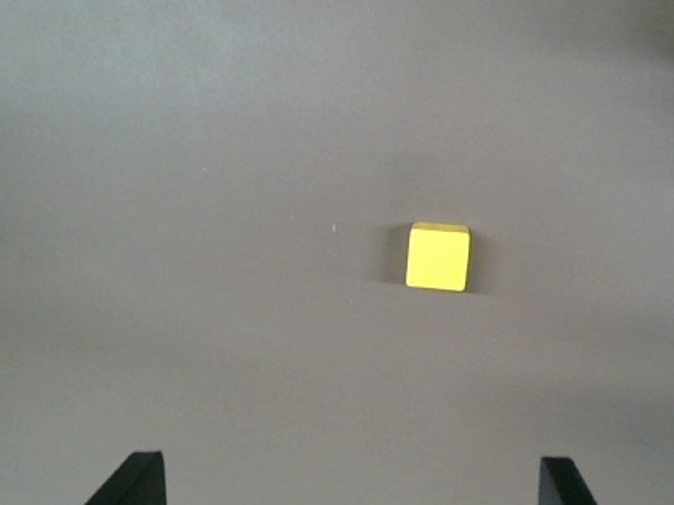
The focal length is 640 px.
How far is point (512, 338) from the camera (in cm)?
59.1
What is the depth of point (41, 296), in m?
0.618
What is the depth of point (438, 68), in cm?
55.9
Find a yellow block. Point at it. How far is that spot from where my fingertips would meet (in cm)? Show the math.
Where the fingertips would meet: pixel (358, 472), depth ~ 16.4 cm
Yellow block: pixel (438, 250), depth ~ 53.3 cm
Forward = object depth - fingertip depth = 53.3 - 16.4 = 36.9 cm
Right of the fingertips ~ 4.2 cm
Down from the fingertips ~ -5.2 cm
Total distance = sqrt(forward**2 + right**2 + down**2) = sqrt(36.9**2 + 4.2**2 + (-5.2)**2) = 37.5 cm
